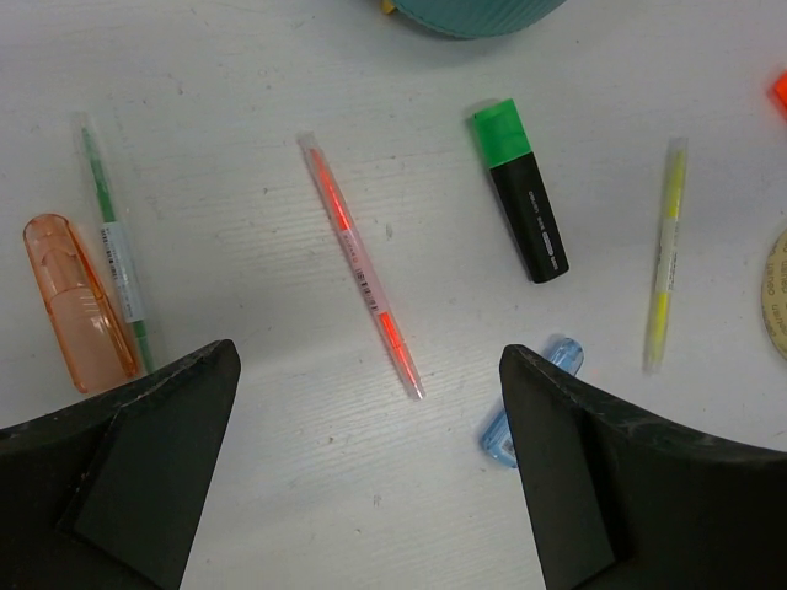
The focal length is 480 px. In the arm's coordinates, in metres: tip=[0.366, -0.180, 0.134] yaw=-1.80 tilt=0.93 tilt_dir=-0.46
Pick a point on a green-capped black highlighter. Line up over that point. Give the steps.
Green-capped black highlighter: pixel (509, 156)
Spot straight below the gripper: (315, 334)
Offset right in the image ≈ 0.104 m
Offset up in the image ≈ 0.098 m
Image right, in the arm's axes = (cos(yaw), sin(yaw)) = (cos(-1.80), sin(-1.80)) = (-0.227, -0.974)
Image up, in the arm's axes = (-sin(yaw), cos(yaw)) = (0.974, -0.227)
Move = offset right · image right + offset up · image up = 0.104 · (-0.227, -0.974) + 0.098 · (0.974, -0.227) = (0.072, -0.124) m
New position = tip + move = (0.366, -0.180) + (0.072, -0.124) = (0.438, -0.304) m
Length of the move = √(0.072² + (-0.124)²) = 0.143 m
Lined up to begin with (within 0.02 m)? 0.143 ≥ 0.02, so no
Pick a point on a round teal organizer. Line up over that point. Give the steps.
Round teal organizer: pixel (469, 19)
Spot straight below the gripper: (315, 334)
Offset right in the image ≈ 0.068 m
Offset up in the image ≈ 0.154 m
Image right, in the arm's axes = (cos(yaw), sin(yaw)) = (cos(-1.80), sin(-1.80)) = (-0.227, -0.974)
Image up, in the arm's axes = (-sin(yaw), cos(yaw)) = (0.974, -0.227)
Move = offset right · image right + offset up · image up = 0.068 · (-0.227, -0.974) + 0.154 · (0.974, -0.227) = (0.135, -0.101) m
New position = tip + move = (0.366, -0.180) + (0.135, -0.101) = (0.501, -0.281) m
Length of the move = √(0.135² + (-0.101)²) = 0.169 m
Lined up to begin with (within 0.02 m)? 0.169 ≥ 0.02, so no
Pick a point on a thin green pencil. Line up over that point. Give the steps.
Thin green pencil: pixel (113, 236)
Spot straight below the gripper: (315, 334)
Offset right in the image ≈ -0.098 m
Offset up in the image ≈ 0.049 m
Image right, in the arm's axes = (cos(yaw), sin(yaw)) = (cos(-1.80), sin(-1.80)) = (-0.227, -0.974)
Image up, in the arm's axes = (-sin(yaw), cos(yaw)) = (0.974, -0.227)
Move = offset right · image right + offset up · image up = -0.098 · (-0.227, -0.974) + 0.049 · (0.974, -0.227) = (0.070, 0.084) m
New position = tip + move = (0.366, -0.180) + (0.070, 0.084) = (0.436, -0.096) m
Length of the move = √(0.070² + 0.084²) = 0.109 m
Lined up to begin with (within 0.02 m)? 0.109 ≥ 0.02, so no
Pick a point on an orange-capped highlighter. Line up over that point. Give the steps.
Orange-capped highlighter: pixel (94, 344)
Spot straight below the gripper: (315, 334)
Offset right in the image ≈ -0.105 m
Offset up in the image ≈ -0.003 m
Image right, in the arm's axes = (cos(yaw), sin(yaw)) = (cos(-1.80), sin(-1.80)) = (-0.227, -0.974)
Image up, in the arm's axes = (-sin(yaw), cos(yaw)) = (0.974, -0.227)
Move = offset right · image right + offset up · image up = -0.105 · (-0.227, -0.974) + (-0.003) · (0.974, -0.227) = (0.021, 0.103) m
New position = tip + move = (0.366, -0.180) + (0.021, 0.103) = (0.387, -0.077) m
Length of the move = √(0.021² + 0.103²) = 0.105 m
Lined up to begin with (within 0.02 m)? 0.105 ≥ 0.02, so no
